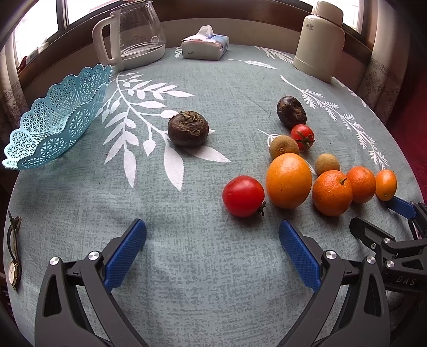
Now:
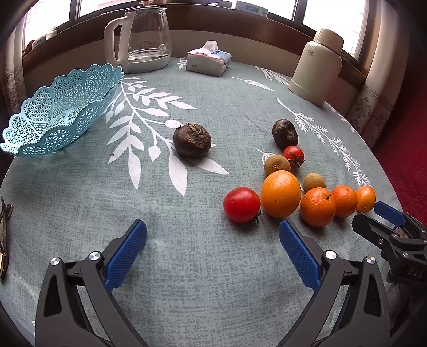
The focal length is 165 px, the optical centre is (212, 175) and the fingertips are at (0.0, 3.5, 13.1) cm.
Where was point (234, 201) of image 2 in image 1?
[232, 194]
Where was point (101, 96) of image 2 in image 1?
[90, 98]
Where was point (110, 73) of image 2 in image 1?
[101, 72]
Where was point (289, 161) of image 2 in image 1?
[298, 142]
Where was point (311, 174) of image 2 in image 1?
[323, 156]
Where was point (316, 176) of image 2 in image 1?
[328, 157]
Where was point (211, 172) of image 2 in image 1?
[210, 161]
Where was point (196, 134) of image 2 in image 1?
[190, 121]
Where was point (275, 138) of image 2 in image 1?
[280, 118]
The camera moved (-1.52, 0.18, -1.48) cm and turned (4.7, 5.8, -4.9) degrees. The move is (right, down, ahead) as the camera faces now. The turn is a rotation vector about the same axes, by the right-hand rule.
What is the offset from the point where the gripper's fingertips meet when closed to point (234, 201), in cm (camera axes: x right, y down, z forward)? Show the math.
Match in image 1: (232, 194)
Lens distortion: small
Without the rotation = (232, 194) rotated by (-4.7, -5.8, 4.9) degrees = (213, 209)
Disparity in x = 213 - 234 = -21 px
Pixels from centre = 213 - 212 = 1 px
Depth = (focal length · move right - pixels from centre · move ahead) / disparity = (165 · (-1.52) - 1 · (-1.48)) / (-21) = (-250.8 - (-1.48)) / (-21) = -249.32 / (-21) = 11.9 cm
Right of the camera = (x - centre x) · depth / focal length = (234 - 212) · 11.9 / 165 = 1.6 cm
Down from the camera = (y - centre y) · depth / focal length = (201 - 175) · 11.9 / 165 = 1.9 cm
Offset = (right, down, depth) - fingertips = (1.6, 1.9, 11.9) - (0.0, 3.5, 13.1) = (1.6, -1.6, -1.2) cm
Is that point where the fingertips would close? maybe
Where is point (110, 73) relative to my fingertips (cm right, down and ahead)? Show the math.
Match in image 1: (101, 72)
Lens distortion: too large to triangulate
Depth ≈ 19.0 cm
Right of the camera ≈ -16.5 cm
Down from the camera ≈ -16.6 cm
Offset = (right, down, depth) - fingertips = (-16.5, -16.6, 19.0) - (0.0, 3.5, 13.1) = (-16.5, -20.1, 5.9) cm
Is that point where the fingertips would close? no
